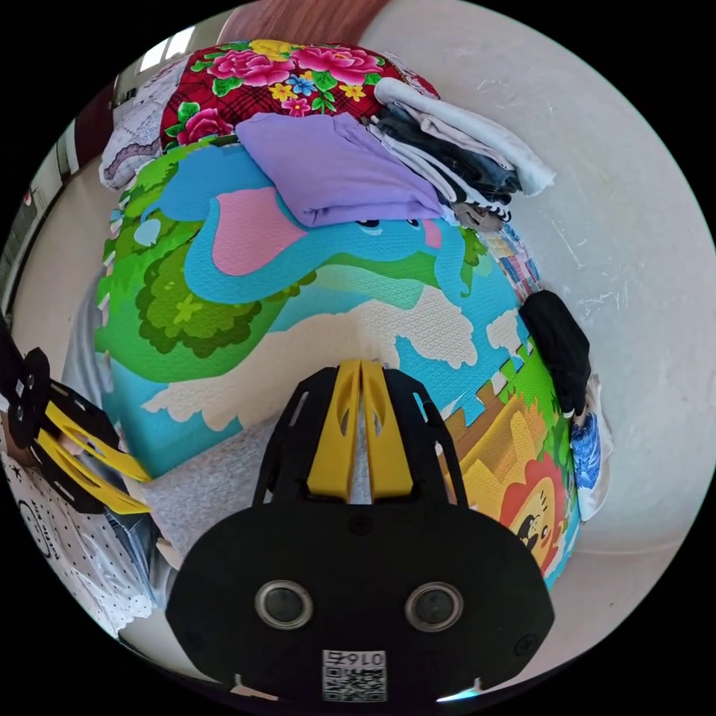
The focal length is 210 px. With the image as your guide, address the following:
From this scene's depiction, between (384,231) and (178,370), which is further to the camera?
(384,231)

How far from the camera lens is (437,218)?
41.3 cm

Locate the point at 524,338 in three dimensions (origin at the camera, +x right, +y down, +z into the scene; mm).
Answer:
(390, -59, 403)

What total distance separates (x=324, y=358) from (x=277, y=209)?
10.00 inches

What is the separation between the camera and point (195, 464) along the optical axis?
5.87 inches

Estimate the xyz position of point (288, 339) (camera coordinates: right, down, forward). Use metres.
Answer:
(-0.077, -0.025, 0.218)

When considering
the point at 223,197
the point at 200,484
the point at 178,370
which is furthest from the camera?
the point at 223,197

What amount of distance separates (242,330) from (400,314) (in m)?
0.201

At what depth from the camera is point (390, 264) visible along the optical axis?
1.008 feet

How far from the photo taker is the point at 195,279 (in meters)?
0.197

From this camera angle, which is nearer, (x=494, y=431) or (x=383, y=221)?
(x=494, y=431)

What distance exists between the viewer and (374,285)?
28.2 cm

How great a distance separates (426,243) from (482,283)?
0.156 m

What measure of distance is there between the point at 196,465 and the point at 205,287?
196 millimetres

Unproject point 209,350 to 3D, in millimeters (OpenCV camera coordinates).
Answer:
(-156, -14, 186)

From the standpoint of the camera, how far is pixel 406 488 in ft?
0.192

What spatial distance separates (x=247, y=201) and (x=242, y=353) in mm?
262

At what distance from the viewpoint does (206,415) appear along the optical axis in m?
0.168

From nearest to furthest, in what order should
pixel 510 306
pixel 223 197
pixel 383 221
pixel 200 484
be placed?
pixel 200 484, pixel 223 197, pixel 383 221, pixel 510 306

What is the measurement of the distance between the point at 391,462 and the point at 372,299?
23.8 centimetres

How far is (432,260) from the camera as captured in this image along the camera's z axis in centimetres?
35.2

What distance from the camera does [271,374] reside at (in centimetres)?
20.1

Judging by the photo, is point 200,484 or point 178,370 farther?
point 178,370
